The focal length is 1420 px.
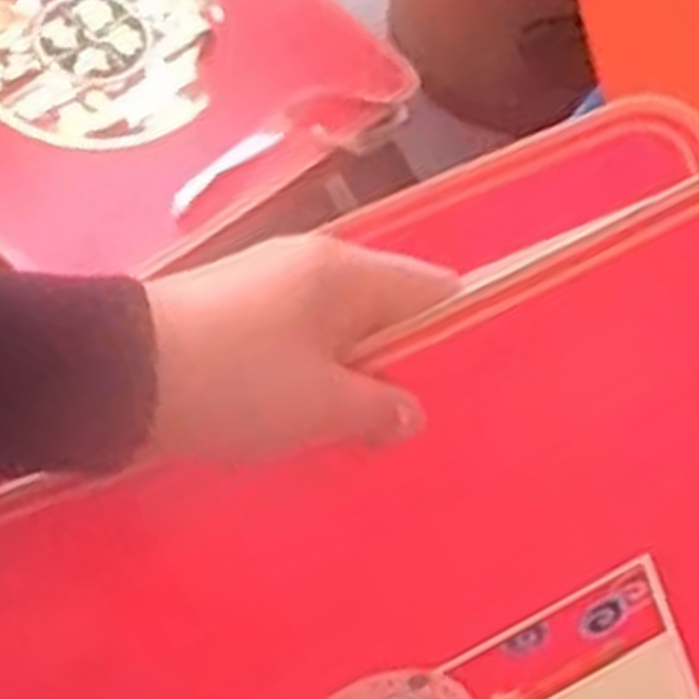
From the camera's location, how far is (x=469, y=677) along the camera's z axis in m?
0.50

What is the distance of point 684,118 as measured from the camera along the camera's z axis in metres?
0.48

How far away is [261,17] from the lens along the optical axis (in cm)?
134.5

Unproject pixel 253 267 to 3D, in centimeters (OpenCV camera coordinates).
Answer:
(-2.7, -2.3, 40.4)

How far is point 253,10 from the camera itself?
1.35 meters

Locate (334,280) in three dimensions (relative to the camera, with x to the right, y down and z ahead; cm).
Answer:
(-0.4, -2.0, 40.1)

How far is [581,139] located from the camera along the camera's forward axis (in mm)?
482

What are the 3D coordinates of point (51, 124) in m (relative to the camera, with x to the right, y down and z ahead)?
(-0.262, -0.198, 1.251)

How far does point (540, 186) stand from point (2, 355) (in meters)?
0.20

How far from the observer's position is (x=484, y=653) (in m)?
0.50

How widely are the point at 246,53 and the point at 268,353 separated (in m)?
0.97

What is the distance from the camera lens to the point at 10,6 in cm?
129.6

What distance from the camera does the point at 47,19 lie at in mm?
1299

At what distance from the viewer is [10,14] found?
4.240ft
